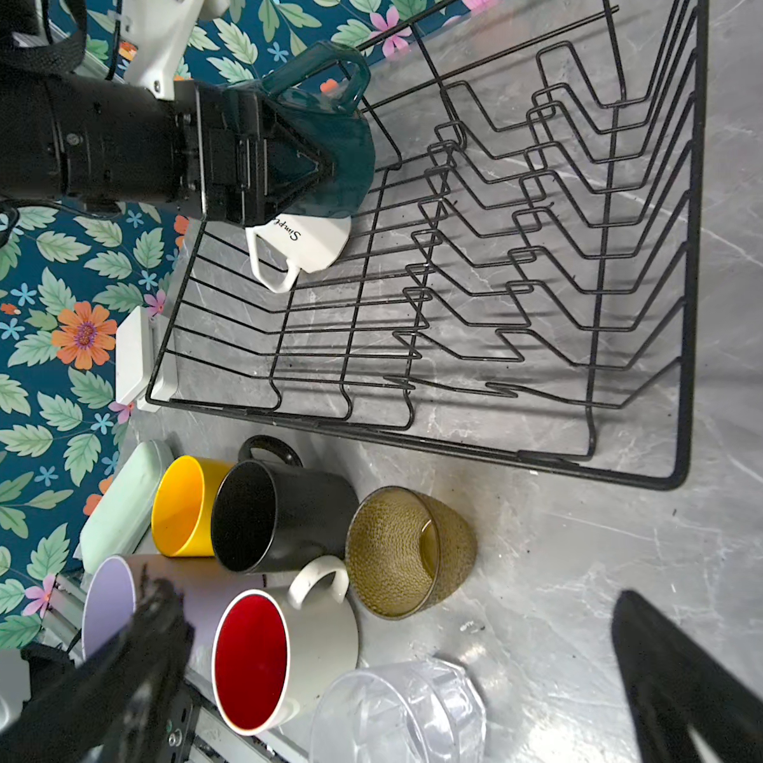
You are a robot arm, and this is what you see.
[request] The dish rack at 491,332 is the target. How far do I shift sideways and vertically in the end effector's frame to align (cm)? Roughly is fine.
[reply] Right by 8 centimeters, down by 5 centimeters
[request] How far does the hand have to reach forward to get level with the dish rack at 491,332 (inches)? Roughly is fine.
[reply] 11 inches
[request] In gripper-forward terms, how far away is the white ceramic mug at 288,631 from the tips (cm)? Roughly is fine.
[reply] 12 centimeters
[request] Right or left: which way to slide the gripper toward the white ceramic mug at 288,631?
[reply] Left
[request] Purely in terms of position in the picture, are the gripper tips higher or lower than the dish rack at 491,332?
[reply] Lower
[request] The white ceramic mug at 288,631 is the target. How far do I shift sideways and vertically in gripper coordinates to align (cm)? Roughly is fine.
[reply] Left by 7 centimeters, down by 20 centimeters
